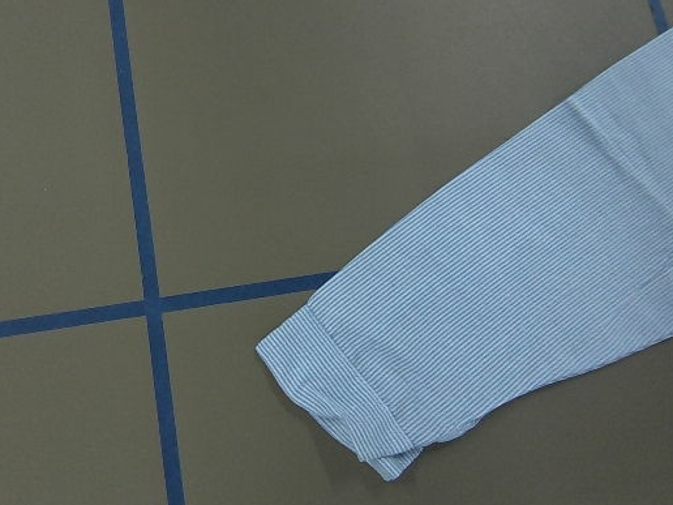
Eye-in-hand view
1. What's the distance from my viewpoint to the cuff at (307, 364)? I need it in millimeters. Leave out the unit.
378
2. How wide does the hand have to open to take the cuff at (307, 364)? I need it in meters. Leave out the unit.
0.038
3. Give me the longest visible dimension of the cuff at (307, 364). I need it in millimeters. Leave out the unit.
113
